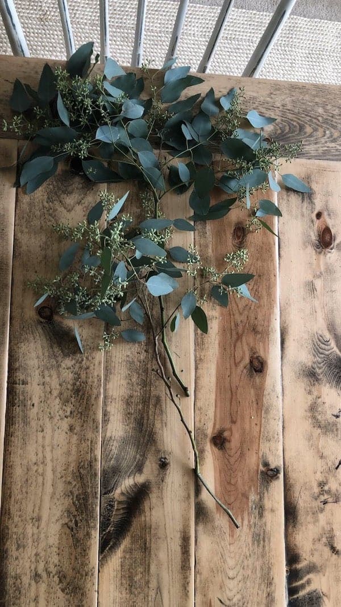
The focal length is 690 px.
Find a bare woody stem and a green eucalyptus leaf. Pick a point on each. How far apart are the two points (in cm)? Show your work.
Bare woody stem: pixel (184, 422), depth: about 106.5 cm
Green eucalyptus leaf: pixel (178, 88), depth: about 106.5 cm
Offset in the image plane: about 51.1 cm
Depth offset = 106.5 - 106.5 = 0.0 cm
Distance = sqrt(offset in the image plane^2 + depth offset^2) = sqrt(51.1^2 + 0.0^2) = 51.1 cm
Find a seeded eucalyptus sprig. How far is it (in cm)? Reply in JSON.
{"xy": [160, 162], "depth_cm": 109.7}
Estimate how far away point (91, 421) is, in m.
1.072
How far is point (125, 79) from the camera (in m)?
1.053
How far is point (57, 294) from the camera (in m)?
1.049
